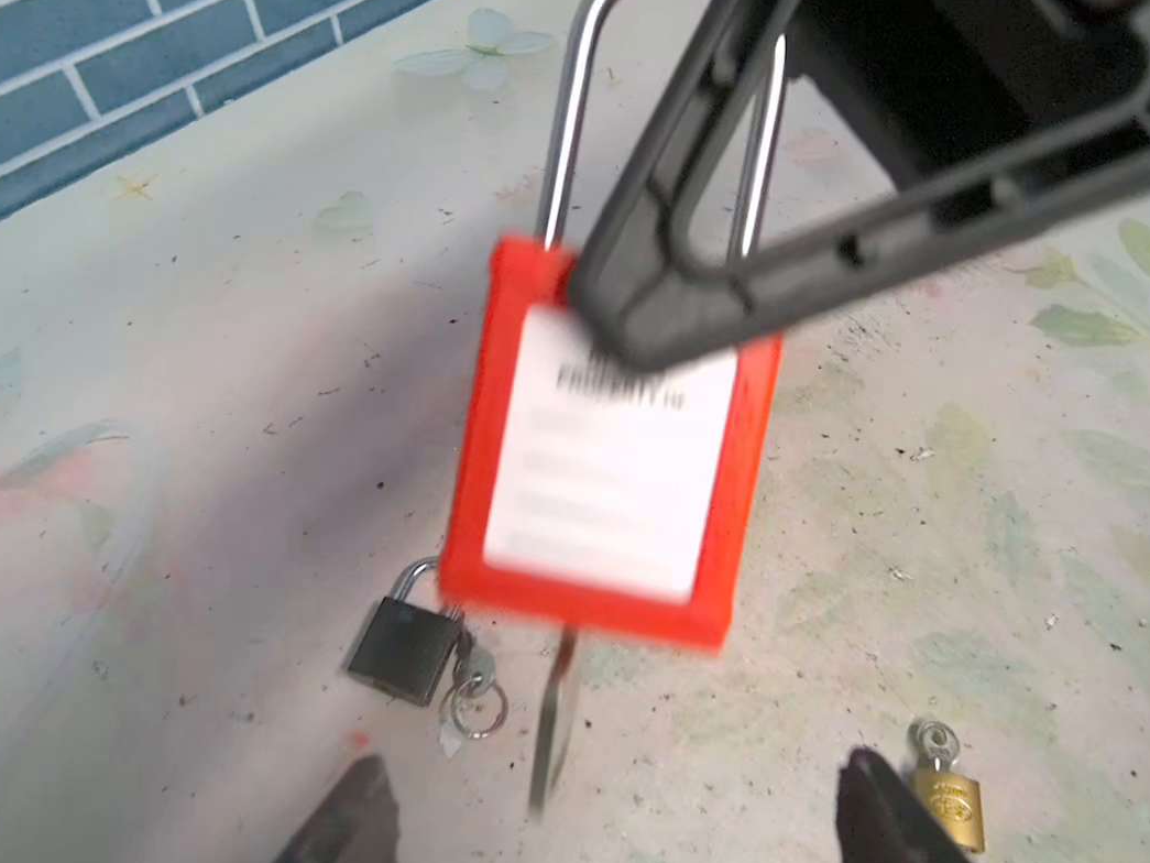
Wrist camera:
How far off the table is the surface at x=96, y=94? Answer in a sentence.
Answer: It's 2.3 cm up.
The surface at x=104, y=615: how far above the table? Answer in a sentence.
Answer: Its height is 0.0 cm.
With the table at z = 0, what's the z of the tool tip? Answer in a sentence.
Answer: The drop is 18.0 cm.
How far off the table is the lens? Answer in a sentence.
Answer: The camera is at 28.4 cm.
